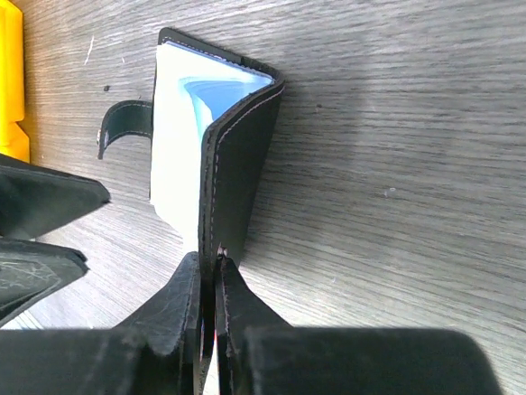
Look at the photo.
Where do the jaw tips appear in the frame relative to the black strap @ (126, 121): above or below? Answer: below
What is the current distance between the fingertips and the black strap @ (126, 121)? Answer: 128mm
